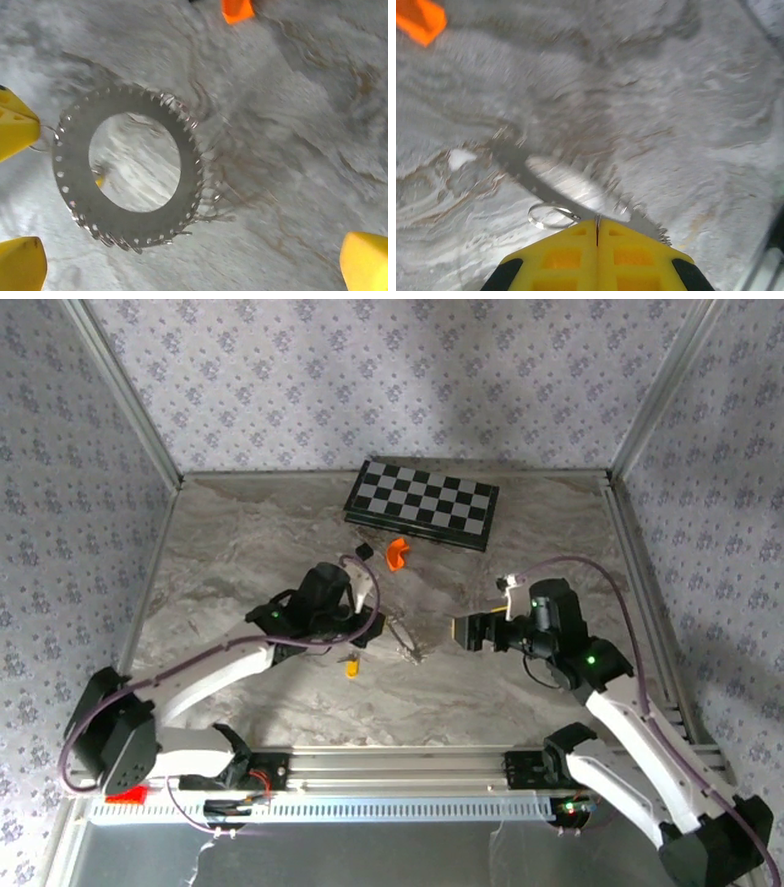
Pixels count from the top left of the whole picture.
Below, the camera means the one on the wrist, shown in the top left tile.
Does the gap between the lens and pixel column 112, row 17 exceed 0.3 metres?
Yes.

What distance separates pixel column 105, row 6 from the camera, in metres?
Pixel column 105, row 6 appears at a camera distance of 0.478 metres.

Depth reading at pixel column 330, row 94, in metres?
The depth of pixel column 330, row 94 is 0.274 metres.

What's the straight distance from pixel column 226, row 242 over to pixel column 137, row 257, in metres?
Pixel column 137, row 257 lies at a distance from pixel column 226, row 242 of about 0.093 metres.

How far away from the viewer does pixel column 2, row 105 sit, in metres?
From the viewpoint of this photo, pixel column 2, row 105 is 0.197 metres away.

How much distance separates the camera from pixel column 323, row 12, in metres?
The distance from the camera to pixel column 323, row 12 is 0.306 metres.

